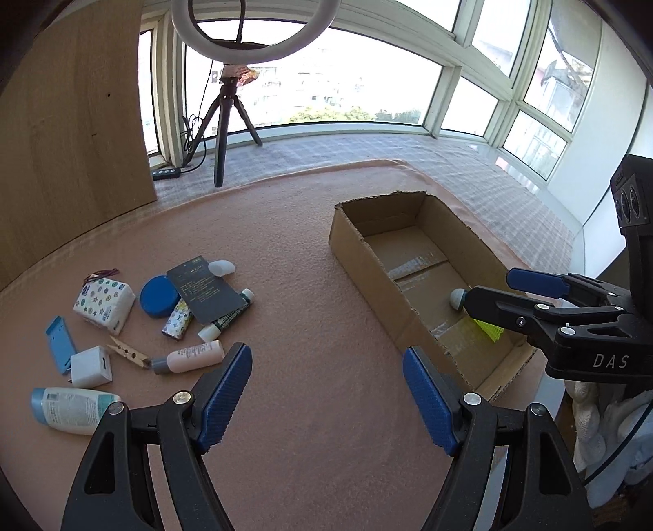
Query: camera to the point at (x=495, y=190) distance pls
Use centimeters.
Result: Approximately 61.6 cm
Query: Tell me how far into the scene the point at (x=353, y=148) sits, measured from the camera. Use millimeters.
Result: Approximately 567 mm
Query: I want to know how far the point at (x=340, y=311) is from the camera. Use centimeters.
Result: Approximately 26.7 cm
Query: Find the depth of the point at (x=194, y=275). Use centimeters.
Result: Approximately 24.9 cm
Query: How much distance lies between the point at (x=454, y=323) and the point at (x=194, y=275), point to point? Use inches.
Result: Approximately 12.0 in
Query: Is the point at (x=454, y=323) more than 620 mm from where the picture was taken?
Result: No
